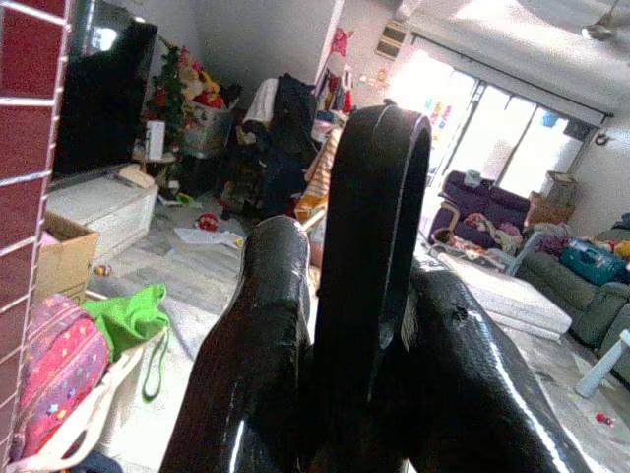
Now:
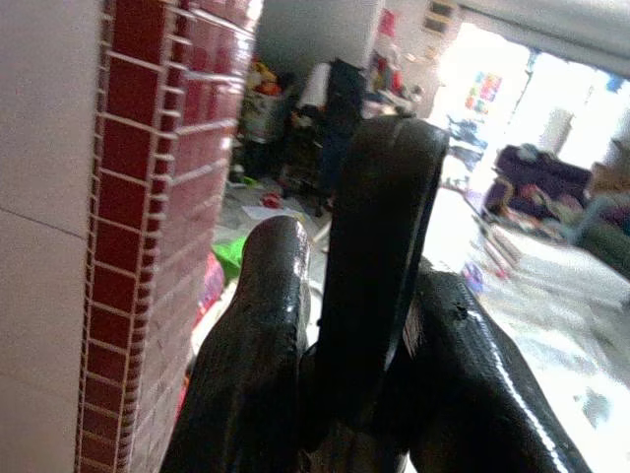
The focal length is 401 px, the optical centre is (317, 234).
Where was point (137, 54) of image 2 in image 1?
out of view
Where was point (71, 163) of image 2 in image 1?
out of view
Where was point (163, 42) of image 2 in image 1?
out of view
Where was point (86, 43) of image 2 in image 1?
out of view
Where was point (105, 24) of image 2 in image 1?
out of view
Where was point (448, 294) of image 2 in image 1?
on the gripper
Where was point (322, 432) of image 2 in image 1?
on the gripper
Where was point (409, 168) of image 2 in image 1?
on the gripper
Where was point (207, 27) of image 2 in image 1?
out of view
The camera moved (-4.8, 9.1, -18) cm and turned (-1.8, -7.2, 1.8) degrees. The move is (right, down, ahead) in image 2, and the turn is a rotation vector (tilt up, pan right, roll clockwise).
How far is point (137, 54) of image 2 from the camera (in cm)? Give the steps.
Same point in image 1: out of view, so can't triangulate
Depth by eye: about 31.2 cm
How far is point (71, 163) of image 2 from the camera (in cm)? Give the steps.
Same point in image 1: out of view, so can't triangulate
Depth by eye: about 37.1 cm
